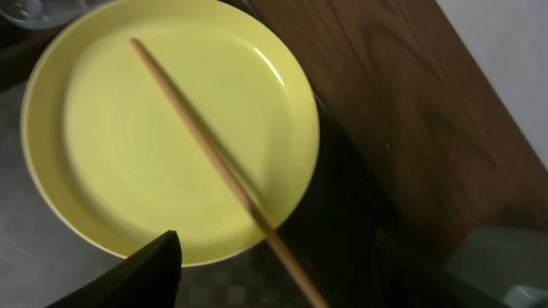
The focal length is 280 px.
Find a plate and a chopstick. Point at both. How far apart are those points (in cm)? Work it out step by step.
Plate: pixel (111, 154), depth ≈ 18.2 cm
Chopstick: pixel (214, 158), depth ≈ 20.0 cm
Gap across the image ≈ 6.5 cm
Depth gap = 20.0 − 18.2 = 1.8 cm
Straight-line distance = √(gap across the image² + depth gap²) = √(6.5² + 1.8²) = 6.7 cm
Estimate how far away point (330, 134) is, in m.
0.24
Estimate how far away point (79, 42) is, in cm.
17.6
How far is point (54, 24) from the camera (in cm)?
18.2
